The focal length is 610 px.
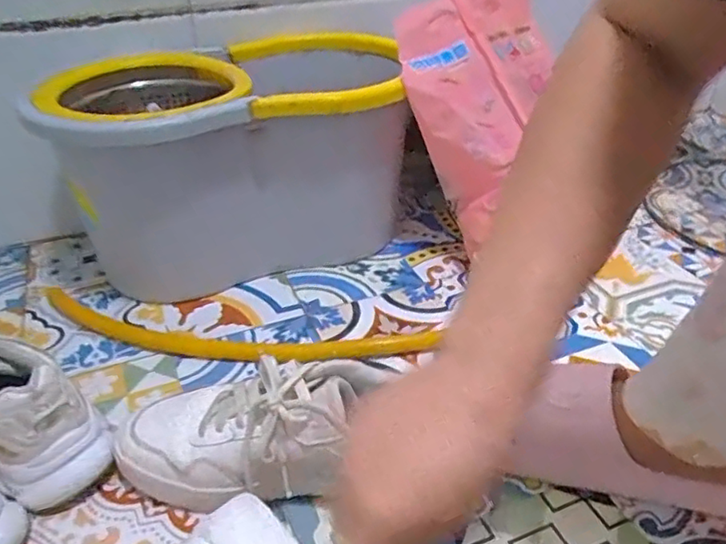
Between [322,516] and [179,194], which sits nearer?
[322,516]

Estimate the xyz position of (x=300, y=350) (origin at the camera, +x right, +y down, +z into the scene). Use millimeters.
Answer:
(-63, 80, 621)

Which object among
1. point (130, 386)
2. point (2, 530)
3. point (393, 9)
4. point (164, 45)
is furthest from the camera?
point (393, 9)

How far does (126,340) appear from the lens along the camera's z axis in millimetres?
655

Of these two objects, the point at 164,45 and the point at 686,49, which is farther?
the point at 164,45

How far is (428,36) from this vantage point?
2.278ft

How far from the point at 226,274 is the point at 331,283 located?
0.519ft

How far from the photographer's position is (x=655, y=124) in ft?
1.063

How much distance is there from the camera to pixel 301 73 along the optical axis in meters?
0.820

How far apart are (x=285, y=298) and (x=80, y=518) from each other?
12.15 inches

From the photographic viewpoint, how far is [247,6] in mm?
760

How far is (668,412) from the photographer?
349mm

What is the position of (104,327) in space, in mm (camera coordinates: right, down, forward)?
(-284, 61, 674)

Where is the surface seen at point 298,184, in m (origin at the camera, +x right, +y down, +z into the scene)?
(-0.076, -0.104, 0.732)

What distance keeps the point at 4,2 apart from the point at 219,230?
0.462 metres

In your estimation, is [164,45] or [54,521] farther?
[164,45]

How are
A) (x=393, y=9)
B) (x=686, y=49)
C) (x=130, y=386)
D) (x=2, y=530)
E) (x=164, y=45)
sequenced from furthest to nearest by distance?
1. (x=393, y=9)
2. (x=164, y=45)
3. (x=130, y=386)
4. (x=2, y=530)
5. (x=686, y=49)

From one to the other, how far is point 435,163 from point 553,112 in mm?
357

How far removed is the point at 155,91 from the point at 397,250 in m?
0.357

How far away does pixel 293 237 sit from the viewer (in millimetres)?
798

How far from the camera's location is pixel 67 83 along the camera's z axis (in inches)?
26.90

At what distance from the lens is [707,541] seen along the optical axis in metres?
0.457

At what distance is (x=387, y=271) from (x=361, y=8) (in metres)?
0.361
